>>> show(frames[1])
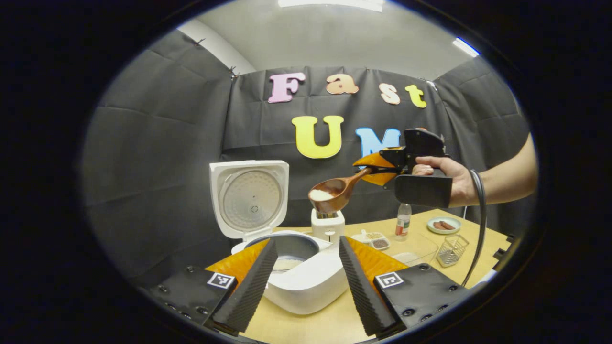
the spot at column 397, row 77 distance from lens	83 centimetres.
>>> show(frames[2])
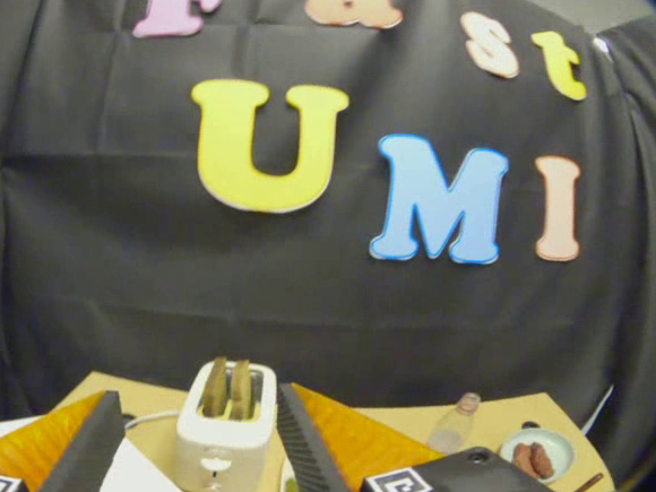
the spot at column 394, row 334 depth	70 centimetres.
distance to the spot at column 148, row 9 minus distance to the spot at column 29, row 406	-12 centimetres.
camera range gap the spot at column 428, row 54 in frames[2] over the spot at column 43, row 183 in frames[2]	10 centimetres.
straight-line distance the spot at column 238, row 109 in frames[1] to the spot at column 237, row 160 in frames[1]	42 centimetres.
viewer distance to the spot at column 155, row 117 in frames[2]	54 centimetres.
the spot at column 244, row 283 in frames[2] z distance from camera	62 centimetres.
